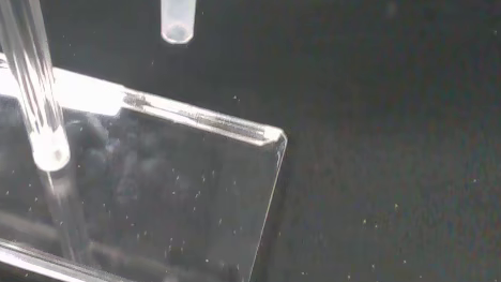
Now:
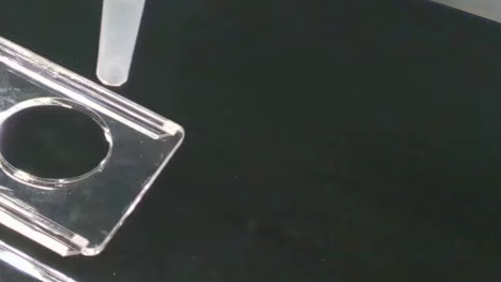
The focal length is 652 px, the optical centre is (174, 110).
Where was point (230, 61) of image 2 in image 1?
out of view
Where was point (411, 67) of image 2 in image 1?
out of view
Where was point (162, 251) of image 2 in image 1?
[289, 52]
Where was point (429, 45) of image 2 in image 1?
out of view
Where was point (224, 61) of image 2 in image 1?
out of view
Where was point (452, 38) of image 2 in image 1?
out of view
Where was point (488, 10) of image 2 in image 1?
out of view
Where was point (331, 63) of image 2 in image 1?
out of view
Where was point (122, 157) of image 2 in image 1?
out of view
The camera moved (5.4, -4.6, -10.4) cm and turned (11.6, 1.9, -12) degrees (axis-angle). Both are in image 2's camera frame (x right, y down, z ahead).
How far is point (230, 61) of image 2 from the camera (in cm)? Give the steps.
Same point in image 1: out of view, so can't triangulate
Depth by eye ≈ 61.5 cm
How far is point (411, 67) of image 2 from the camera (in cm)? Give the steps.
Same point in image 1: out of view, so can't triangulate
Depth by eye ≈ 66.5 cm
